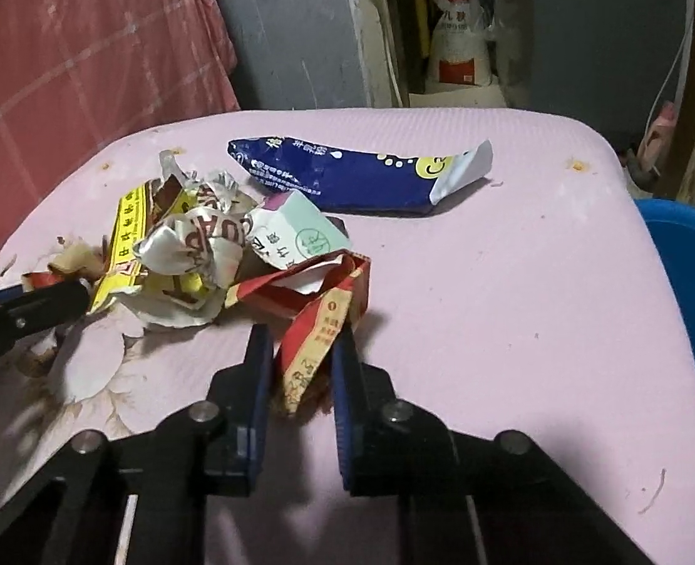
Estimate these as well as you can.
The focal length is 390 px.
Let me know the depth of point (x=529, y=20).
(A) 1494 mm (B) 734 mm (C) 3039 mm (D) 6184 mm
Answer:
B
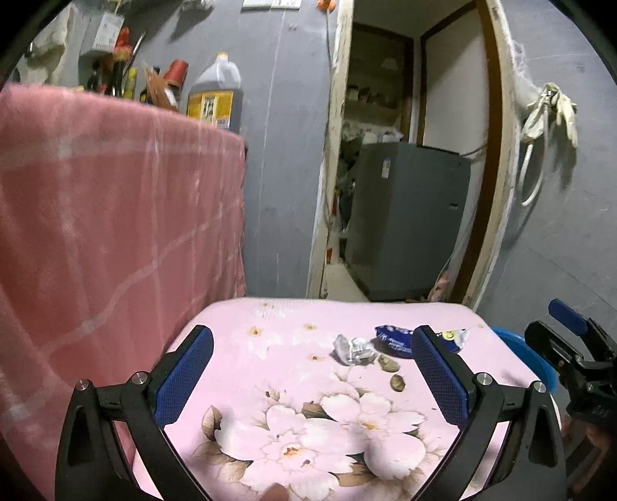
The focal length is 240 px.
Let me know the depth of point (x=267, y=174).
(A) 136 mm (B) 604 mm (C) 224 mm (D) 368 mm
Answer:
B
